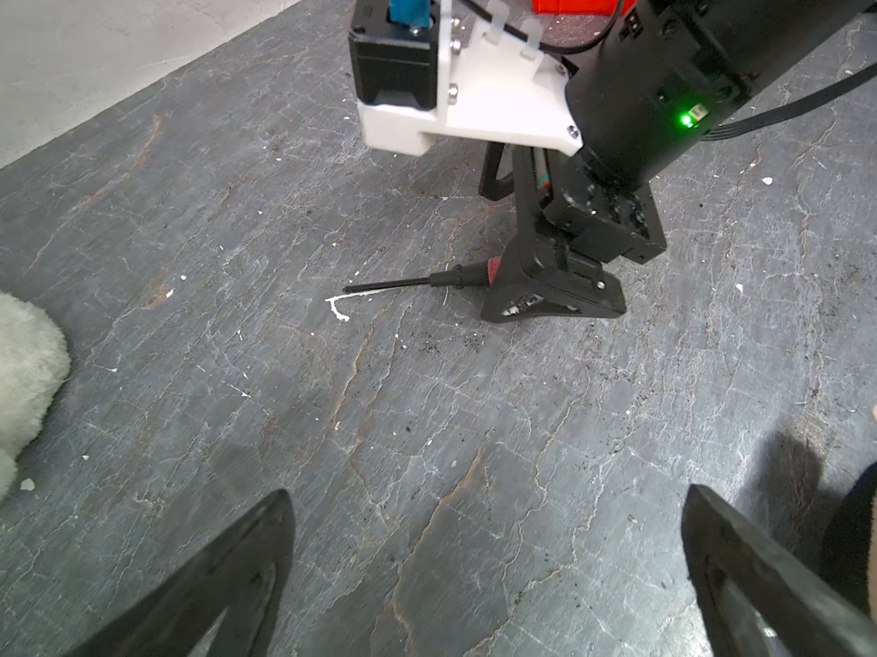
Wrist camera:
What is the distance that the fingertips are from the screwdriver?
1: 9 cm
2: 2 cm
3: 4 cm
4: 19 cm
4
